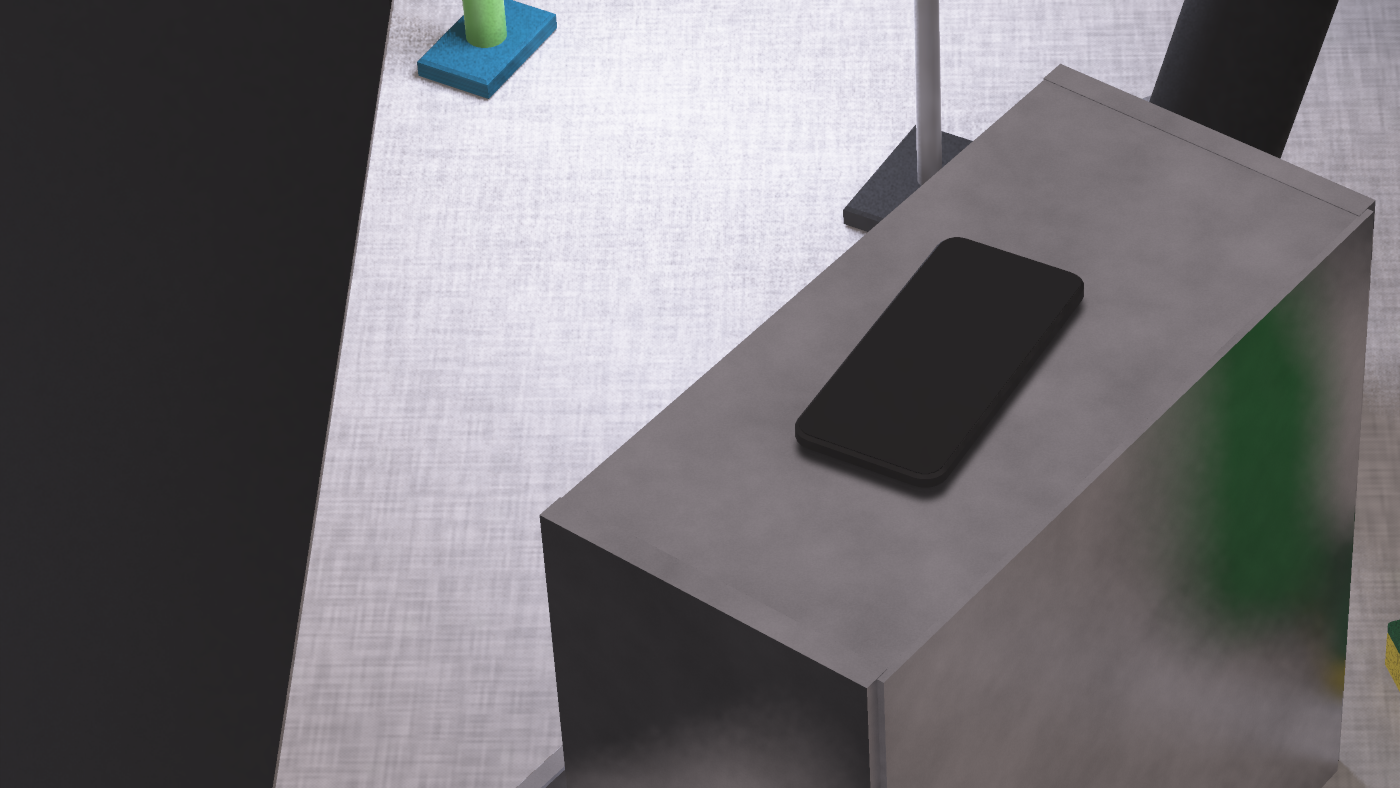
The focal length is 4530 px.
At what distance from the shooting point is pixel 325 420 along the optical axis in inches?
141.49

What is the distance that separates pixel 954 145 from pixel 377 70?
1255 millimetres

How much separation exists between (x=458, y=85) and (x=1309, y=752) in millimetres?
785

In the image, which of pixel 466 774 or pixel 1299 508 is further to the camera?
pixel 466 774

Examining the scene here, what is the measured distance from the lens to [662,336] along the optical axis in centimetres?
266.3

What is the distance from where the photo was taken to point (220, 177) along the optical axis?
382.9cm

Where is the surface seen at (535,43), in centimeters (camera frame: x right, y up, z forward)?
(-10.4, 22.2, 286.7)

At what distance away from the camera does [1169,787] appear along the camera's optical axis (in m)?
2.206

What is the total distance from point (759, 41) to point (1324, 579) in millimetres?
740

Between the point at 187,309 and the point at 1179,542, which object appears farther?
the point at 187,309

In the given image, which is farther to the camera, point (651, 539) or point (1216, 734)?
point (1216, 734)

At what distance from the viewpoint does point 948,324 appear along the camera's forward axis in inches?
81.39

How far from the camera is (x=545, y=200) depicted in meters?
2.762

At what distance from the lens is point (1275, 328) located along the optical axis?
2088mm

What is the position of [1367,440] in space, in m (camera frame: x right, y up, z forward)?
(0.378, -0.026, 2.566)

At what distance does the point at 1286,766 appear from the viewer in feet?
7.607

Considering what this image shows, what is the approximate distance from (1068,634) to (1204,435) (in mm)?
115

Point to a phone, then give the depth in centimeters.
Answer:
(939, 362), 204.8 centimeters
